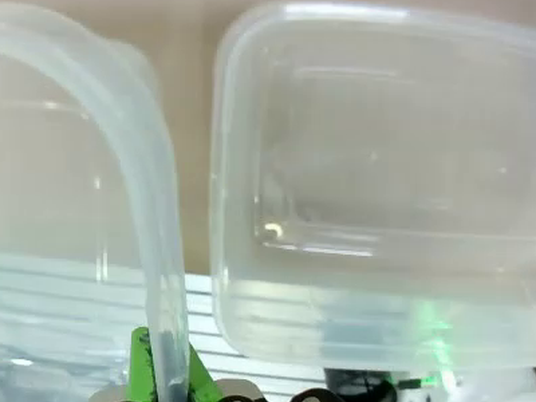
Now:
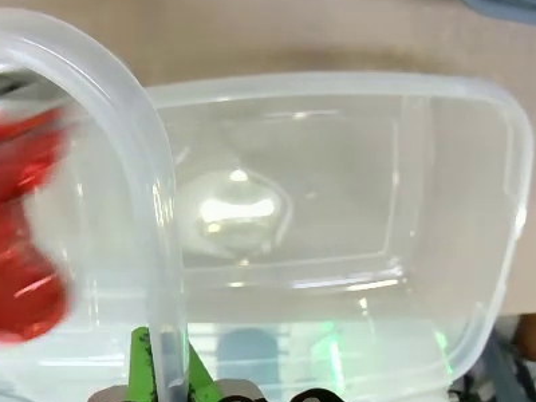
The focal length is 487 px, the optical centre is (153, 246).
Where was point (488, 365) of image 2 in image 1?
out of view
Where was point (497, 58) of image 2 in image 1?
out of view
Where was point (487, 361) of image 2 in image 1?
out of view
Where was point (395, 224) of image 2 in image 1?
out of view
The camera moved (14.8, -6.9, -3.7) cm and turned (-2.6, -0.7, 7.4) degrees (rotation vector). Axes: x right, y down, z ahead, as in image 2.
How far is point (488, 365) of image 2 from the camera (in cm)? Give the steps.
Same point in image 1: out of view, so can't triangulate
Depth ≈ 138.9 cm
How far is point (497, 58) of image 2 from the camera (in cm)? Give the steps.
Same point in image 1: out of view, so can't triangulate
Depth ≈ 25.7 cm
